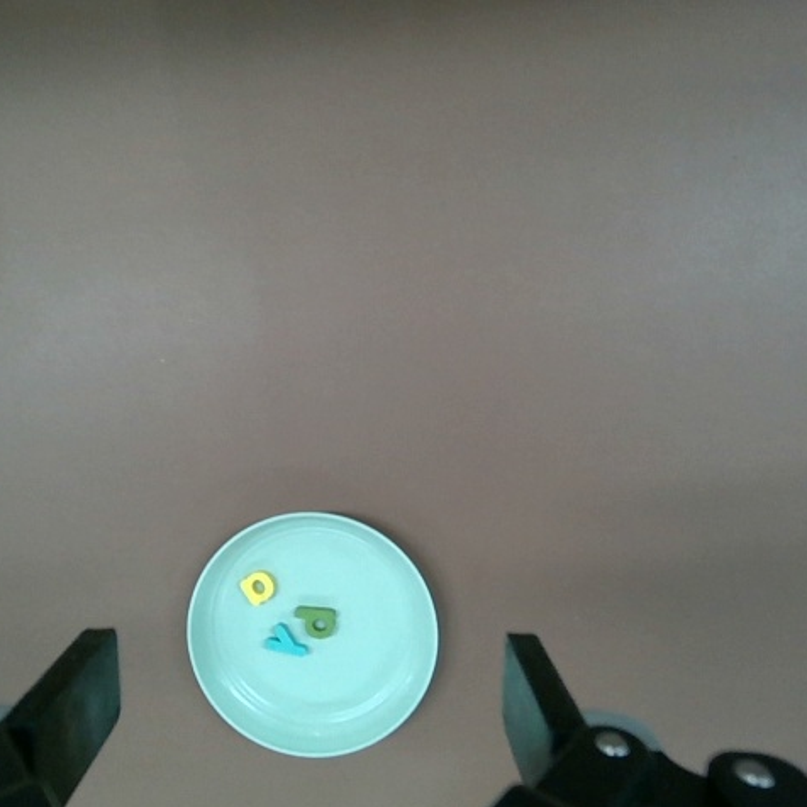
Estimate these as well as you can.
Looking down the gripper's axis, how far ahead of the tips is the blue plate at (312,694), in mm? Reply in plain English.
About 350 mm along the axis.
Relative to the gripper's current aim, how far over and up or down is the blue plate, in mm? Reply in plain English.
It needs 25 mm left and 216 mm down.
